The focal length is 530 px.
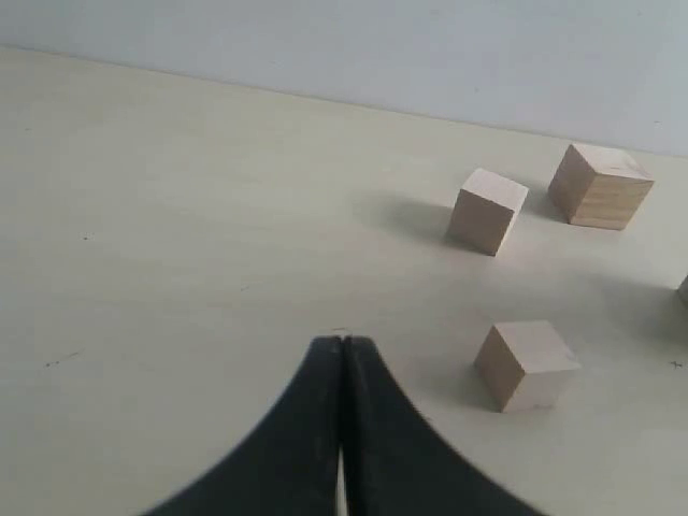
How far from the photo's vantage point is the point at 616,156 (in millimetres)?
530

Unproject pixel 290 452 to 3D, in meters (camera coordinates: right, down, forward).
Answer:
(-0.007, 0.030, 0.073)

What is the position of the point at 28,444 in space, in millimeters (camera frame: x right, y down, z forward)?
(-155, 104, 264)

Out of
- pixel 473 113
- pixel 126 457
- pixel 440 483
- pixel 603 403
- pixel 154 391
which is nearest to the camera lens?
pixel 440 483

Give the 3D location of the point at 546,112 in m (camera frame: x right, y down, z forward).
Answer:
(0.261, -0.155, 0.679)

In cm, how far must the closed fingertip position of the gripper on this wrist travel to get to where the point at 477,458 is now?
21.5

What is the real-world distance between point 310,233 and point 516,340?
0.615 feet

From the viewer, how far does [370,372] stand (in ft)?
0.320

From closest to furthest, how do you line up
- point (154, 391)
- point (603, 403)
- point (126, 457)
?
point (126, 457) → point (154, 391) → point (603, 403)

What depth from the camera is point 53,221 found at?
39.7 cm

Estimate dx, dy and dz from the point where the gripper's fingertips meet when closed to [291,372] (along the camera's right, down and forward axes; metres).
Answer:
(-0.032, 0.053, 0.204)

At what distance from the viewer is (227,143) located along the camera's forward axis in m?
0.538

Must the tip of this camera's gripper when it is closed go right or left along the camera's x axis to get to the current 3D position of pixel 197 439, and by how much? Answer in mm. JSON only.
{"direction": "left", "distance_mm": 78}

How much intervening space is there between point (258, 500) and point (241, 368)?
0.270m

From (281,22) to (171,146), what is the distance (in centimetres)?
20.6

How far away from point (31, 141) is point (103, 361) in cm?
27.2

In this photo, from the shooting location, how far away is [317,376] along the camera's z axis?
0.313ft

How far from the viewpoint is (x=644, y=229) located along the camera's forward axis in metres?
0.540

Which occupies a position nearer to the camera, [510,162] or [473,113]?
[510,162]

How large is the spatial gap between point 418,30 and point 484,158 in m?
0.165

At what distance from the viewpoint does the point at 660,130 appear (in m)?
0.698

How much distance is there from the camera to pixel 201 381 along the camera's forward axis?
30.9 centimetres

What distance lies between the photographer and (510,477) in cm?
29.3

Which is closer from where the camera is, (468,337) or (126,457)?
(126,457)

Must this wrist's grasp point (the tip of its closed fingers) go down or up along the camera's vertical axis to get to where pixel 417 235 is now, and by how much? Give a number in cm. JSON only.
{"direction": "up", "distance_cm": 3.0}

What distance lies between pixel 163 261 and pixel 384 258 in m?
0.169

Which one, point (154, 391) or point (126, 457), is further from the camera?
point (154, 391)
